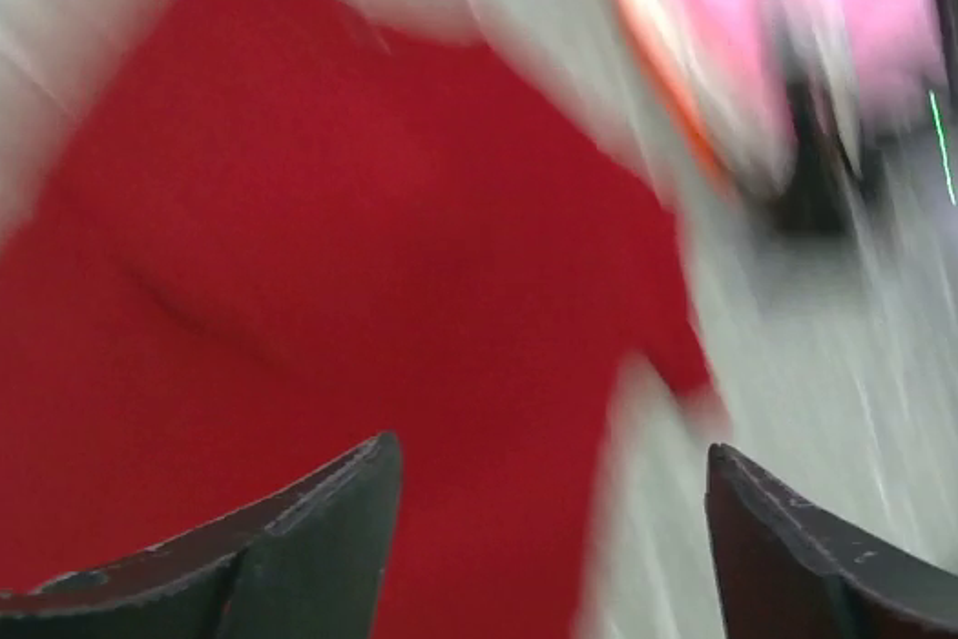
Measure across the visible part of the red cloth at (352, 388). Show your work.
True size ≈ 37.1 cm
Endpoints: (43, 197), (587, 534)
Size in the image = √((587 − 43)² + (534 − 197)²) = 640 px
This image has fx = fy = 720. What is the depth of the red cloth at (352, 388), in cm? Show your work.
Distance from the camera = focal length × true size ÷ size in the image = 720 × 37.1 ÷ 640 = 41.7 cm
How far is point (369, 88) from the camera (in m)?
0.510
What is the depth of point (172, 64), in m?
0.455
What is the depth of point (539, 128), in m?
0.562
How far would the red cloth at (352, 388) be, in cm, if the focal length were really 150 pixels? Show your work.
Distance from the camera = focal length × true size ÷ size in the image = 150 × 37.1 ÷ 640 = 8.7 cm
